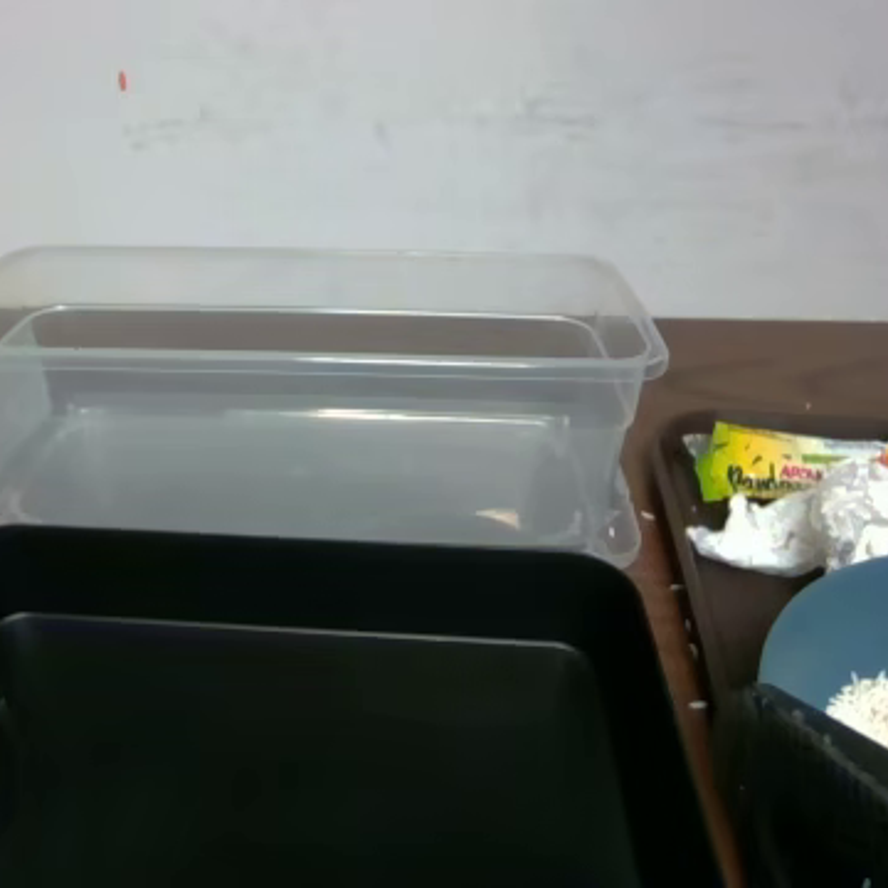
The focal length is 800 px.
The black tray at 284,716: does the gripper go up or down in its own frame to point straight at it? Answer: down
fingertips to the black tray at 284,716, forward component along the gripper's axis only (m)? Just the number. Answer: 0.151
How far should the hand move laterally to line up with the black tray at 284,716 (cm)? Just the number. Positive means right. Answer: -2.9
